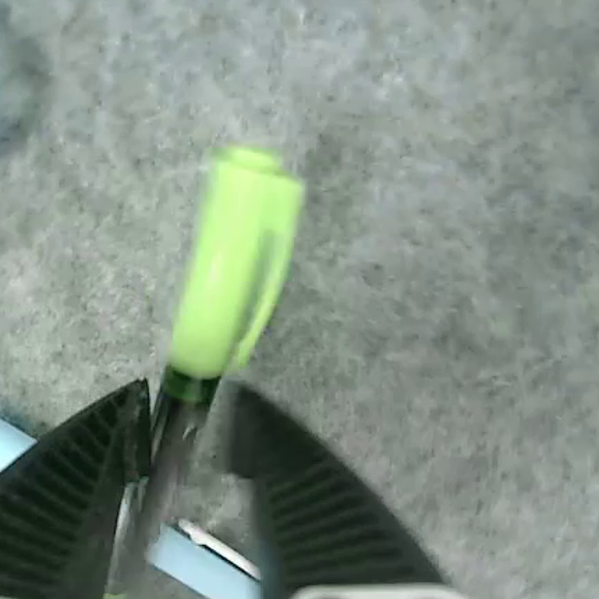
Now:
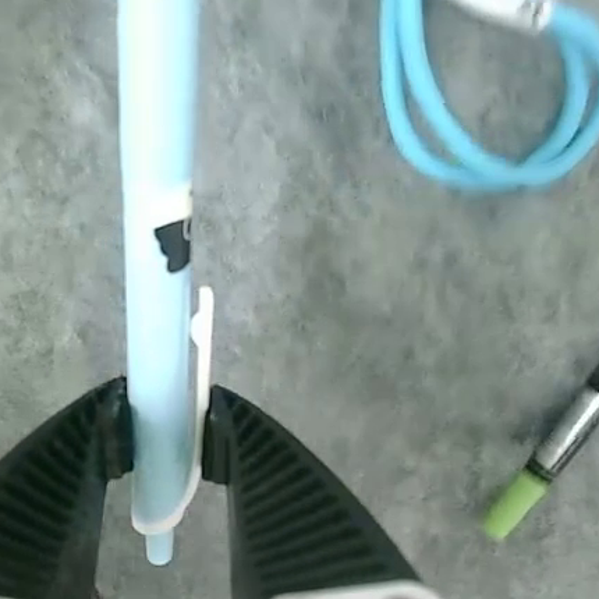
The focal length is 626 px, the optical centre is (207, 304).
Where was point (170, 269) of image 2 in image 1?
moved
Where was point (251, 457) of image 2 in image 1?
on the gripper
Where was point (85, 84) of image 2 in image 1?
out of view
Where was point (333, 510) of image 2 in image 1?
on the gripper
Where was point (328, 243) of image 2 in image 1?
out of view
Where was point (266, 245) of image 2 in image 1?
out of view
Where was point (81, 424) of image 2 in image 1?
on the gripper
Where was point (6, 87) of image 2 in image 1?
out of view
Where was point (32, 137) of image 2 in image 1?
out of view
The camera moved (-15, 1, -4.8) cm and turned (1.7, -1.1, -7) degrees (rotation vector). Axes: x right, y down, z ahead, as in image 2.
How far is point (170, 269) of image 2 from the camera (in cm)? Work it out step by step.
Same point in image 1: it moved, so can't triangulate
Depth: about 10.4 cm
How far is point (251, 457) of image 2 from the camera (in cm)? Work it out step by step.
Same point in image 1: it moves with the camera, so can't triangulate
Depth: about 10.7 cm
